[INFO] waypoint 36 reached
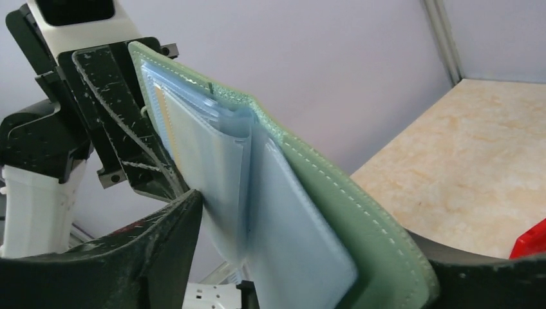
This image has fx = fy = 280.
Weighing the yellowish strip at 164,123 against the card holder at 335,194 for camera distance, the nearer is the card holder.
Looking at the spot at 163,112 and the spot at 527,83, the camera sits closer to the spot at 163,112.
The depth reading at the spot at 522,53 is 0.61 m.
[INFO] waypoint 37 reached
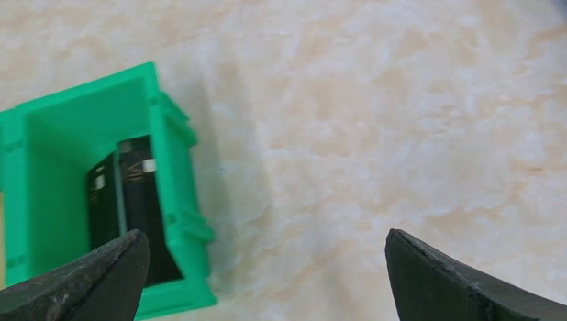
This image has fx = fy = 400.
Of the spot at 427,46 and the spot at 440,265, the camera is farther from the spot at 427,46.
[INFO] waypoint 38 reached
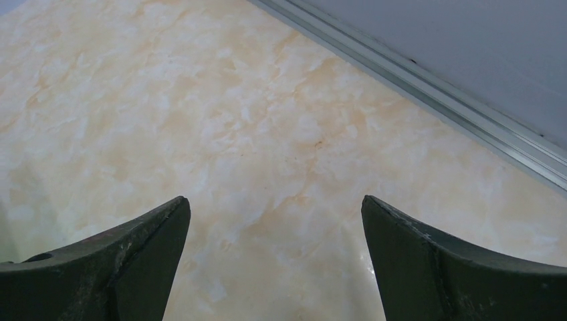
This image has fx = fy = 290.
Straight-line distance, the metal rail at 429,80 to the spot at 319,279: 0.18 m.
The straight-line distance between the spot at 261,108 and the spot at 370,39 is 0.12 m.
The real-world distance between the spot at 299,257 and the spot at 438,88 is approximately 0.17 m.
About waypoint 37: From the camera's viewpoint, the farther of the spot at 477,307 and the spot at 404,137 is the spot at 404,137.
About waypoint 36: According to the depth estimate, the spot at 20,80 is 0.51 m from the camera.
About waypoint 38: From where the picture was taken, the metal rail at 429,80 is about 0.24 m away.
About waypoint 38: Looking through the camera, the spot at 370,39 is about 0.27 m away.
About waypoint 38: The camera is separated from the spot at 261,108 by 0.25 m.
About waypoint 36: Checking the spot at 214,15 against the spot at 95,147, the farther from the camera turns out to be the spot at 214,15.
